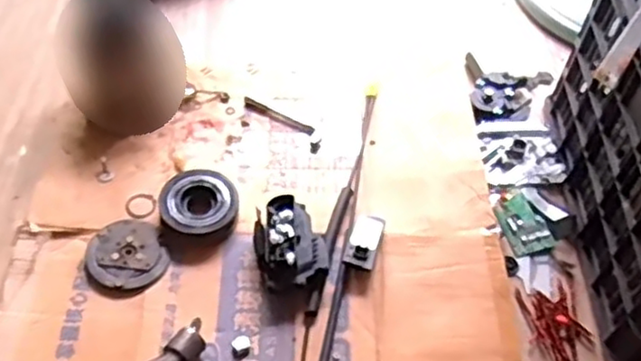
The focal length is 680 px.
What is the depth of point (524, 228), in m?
0.95
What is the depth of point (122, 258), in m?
0.86
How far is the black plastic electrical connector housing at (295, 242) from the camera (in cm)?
86.6
